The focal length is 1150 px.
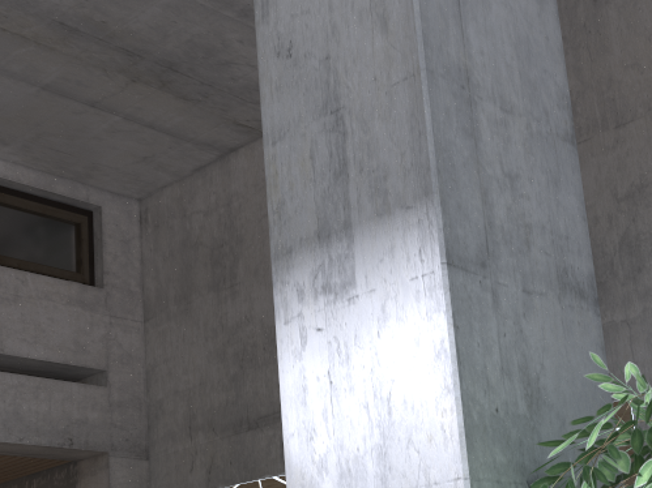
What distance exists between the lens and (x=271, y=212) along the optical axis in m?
2.21

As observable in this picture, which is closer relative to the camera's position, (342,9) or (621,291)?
(342,9)

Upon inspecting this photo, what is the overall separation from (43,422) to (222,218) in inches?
69.0

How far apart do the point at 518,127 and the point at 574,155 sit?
0.66 ft

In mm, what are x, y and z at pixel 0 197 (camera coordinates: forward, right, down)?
(7731, -2098, -282)

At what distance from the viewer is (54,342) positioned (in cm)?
756

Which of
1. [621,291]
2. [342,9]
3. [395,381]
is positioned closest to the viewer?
[395,381]

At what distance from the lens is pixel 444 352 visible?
72.3 inches

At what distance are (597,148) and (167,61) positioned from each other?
250cm

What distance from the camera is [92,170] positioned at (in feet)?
26.1

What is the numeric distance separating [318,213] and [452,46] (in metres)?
0.38

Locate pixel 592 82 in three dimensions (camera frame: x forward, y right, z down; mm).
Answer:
(5914, 1367, -823)

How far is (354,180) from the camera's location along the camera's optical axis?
6.78ft

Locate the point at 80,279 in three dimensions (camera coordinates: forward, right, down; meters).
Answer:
(7.97, -1.66, 0.26)

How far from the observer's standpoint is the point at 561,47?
2.43 meters

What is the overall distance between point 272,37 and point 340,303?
59 cm

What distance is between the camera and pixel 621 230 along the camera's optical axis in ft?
18.3

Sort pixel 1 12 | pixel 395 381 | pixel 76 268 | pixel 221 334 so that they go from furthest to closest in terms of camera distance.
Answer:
pixel 76 268, pixel 221 334, pixel 1 12, pixel 395 381

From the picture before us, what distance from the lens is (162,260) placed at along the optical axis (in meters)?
8.14

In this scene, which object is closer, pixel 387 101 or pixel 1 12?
pixel 387 101

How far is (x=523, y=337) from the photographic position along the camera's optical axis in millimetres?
1989

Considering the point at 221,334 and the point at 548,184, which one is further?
the point at 221,334

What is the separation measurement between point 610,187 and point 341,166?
3857mm
